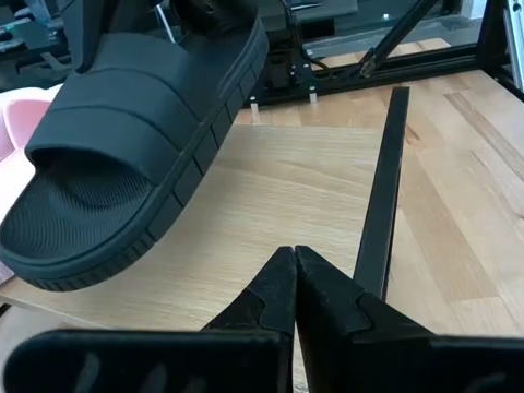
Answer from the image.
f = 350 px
Q: Planning a pinch grasp on the black slide: how wide is it?
A: Around 85 mm across.
Q: Depth to the black slide, please.
A: Around 170 mm.
